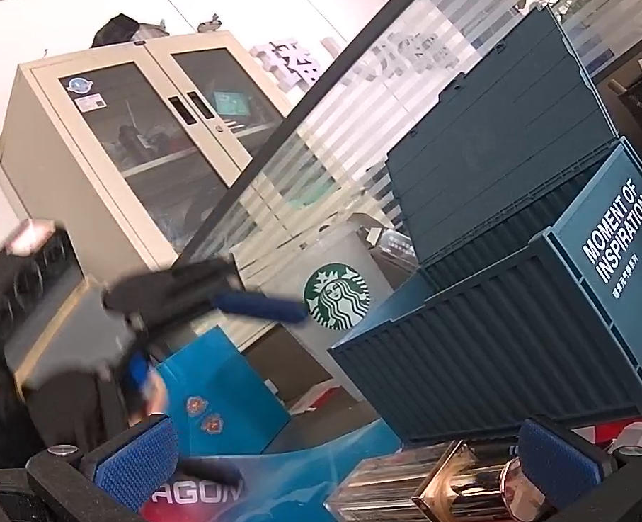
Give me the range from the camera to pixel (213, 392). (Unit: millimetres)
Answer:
around 752 millimetres
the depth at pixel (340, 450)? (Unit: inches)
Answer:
around 18.8 inches
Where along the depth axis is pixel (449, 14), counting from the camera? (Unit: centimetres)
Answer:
around 56.0 centimetres
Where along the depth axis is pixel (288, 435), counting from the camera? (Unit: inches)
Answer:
around 28.4 inches
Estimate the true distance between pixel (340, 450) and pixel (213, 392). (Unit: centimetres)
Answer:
around 32.6 centimetres
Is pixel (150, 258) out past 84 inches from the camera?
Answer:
no
